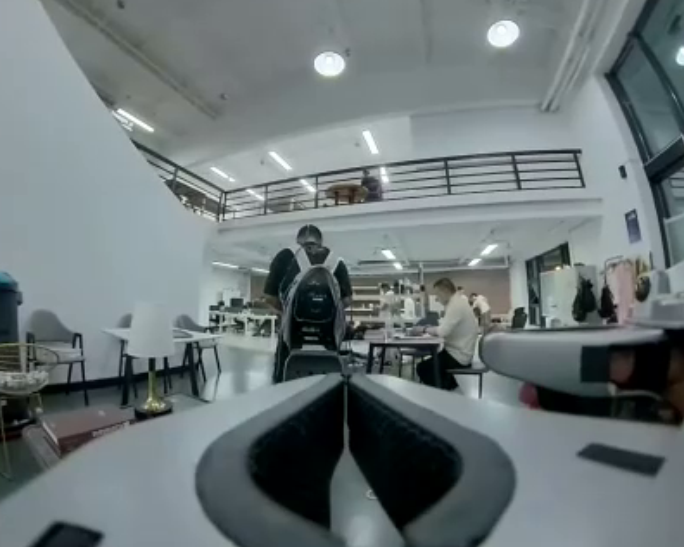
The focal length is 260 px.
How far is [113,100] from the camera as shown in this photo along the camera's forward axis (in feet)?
14.469

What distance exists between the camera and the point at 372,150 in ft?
22.676

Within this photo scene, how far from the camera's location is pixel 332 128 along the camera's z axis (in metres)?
5.163

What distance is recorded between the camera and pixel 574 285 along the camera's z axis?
12.495 ft

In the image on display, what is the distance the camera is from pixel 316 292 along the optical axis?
144.3 cm

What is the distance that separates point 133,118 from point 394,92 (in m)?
6.483

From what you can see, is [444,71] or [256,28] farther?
[444,71]

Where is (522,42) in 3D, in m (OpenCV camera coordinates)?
(3.411, -4.216, 3.215)

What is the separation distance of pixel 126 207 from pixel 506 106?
256.09 inches

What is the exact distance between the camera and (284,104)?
5.149 m

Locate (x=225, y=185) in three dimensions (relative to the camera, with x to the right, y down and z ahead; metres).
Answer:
(-4.251, -3.168, 8.692)

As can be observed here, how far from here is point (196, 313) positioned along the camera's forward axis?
3.366 metres

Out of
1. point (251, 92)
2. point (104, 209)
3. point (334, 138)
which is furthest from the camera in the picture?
point (334, 138)

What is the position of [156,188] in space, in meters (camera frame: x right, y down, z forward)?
(-2.244, -0.989, 2.654)

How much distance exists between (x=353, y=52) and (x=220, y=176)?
611.7 cm

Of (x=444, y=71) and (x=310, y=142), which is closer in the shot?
(x=444, y=71)

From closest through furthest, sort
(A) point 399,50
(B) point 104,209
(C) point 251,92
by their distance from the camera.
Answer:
(B) point 104,209 → (A) point 399,50 → (C) point 251,92

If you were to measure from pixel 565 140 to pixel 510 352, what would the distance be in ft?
19.944

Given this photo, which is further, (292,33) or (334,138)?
(334,138)

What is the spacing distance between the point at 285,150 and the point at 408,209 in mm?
4629

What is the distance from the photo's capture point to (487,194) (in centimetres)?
375.1

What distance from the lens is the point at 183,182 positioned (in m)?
4.778

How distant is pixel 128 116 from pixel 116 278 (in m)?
5.683
